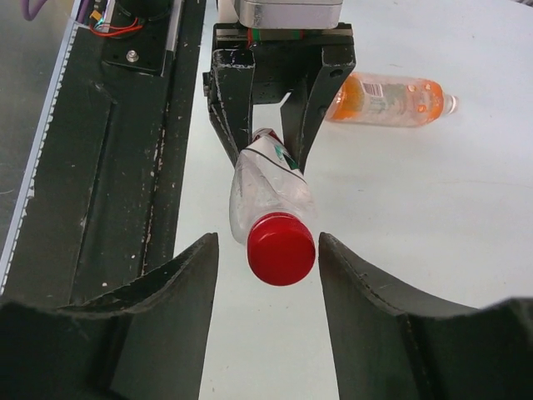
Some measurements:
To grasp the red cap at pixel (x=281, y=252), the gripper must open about 1 in.
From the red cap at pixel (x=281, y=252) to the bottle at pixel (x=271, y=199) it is 2 in.
